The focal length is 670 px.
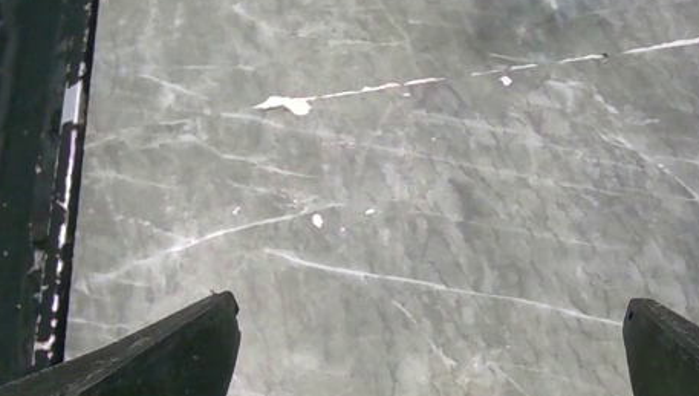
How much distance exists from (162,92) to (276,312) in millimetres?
168

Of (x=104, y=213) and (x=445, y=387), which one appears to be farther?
(x=104, y=213)

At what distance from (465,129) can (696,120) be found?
136 millimetres

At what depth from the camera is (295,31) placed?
443mm

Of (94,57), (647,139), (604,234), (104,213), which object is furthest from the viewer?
(94,57)

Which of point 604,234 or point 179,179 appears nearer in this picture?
point 604,234

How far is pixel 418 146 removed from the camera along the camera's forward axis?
38.5 centimetres

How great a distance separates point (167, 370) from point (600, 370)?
9.66 inches

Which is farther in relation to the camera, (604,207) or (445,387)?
(604,207)

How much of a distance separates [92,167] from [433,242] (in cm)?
20.5

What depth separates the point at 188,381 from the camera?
0.128m

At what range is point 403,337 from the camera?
33.0cm

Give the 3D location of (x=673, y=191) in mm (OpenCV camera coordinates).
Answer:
(179, -4, 345)

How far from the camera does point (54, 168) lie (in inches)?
16.34

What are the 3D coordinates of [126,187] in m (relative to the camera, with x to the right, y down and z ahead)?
(-0.125, -0.005, 0.402)

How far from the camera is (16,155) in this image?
0.423 metres

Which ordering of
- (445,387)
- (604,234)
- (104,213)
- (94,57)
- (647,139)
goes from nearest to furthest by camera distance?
(445,387), (604,234), (647,139), (104,213), (94,57)

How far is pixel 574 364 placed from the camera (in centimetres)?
30.8

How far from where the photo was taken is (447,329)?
1.076 feet

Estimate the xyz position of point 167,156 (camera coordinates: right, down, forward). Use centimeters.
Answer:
(-10.3, -2.3, 40.8)

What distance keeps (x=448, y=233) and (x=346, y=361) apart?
0.284 feet

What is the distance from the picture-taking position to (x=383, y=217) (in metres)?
0.366

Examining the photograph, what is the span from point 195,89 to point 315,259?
0.472 ft
